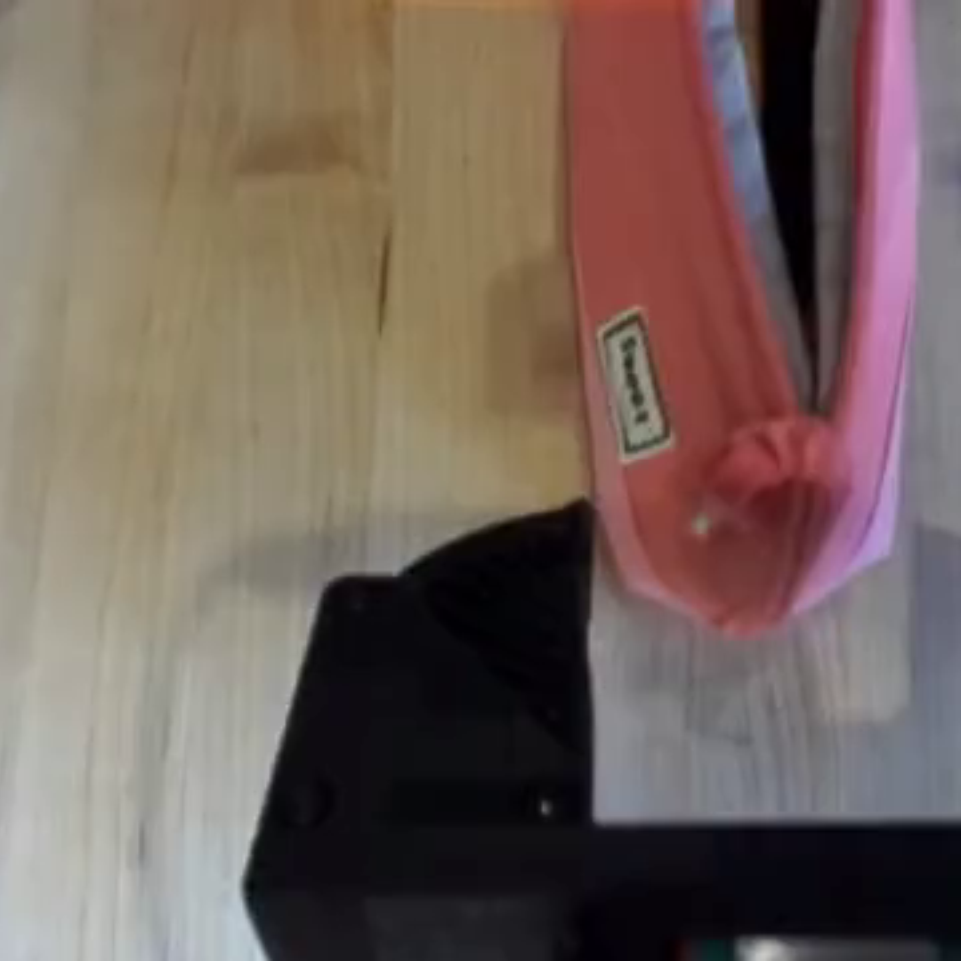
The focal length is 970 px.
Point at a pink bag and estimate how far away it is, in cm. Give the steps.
Pixel: (746, 409)
Endpoints: (742, 57), (742, 633)
Size in the image = 633 - 57 = 576 px
Actual size ≈ 12.8 cm
Depth = focal length × actual size / size in the image = 970 × 12.8 / 576 = 21.6 cm
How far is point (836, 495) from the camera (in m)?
0.195
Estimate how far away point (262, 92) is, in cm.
29.6
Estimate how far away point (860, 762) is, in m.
0.271
